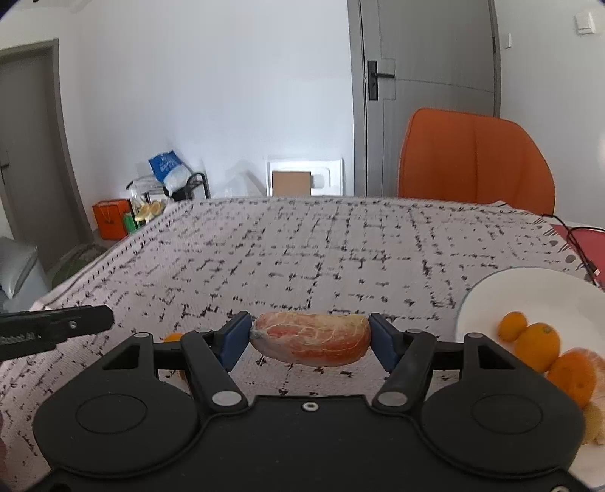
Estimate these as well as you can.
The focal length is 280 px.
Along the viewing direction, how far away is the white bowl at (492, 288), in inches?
7.5 in

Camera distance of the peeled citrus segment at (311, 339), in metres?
0.112 m

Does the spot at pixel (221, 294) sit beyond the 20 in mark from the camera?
nope

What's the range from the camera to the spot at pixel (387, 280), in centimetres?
26.2 cm

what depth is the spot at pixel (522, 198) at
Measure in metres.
0.588 m

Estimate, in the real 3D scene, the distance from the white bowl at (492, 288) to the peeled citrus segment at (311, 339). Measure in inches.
6.5 in

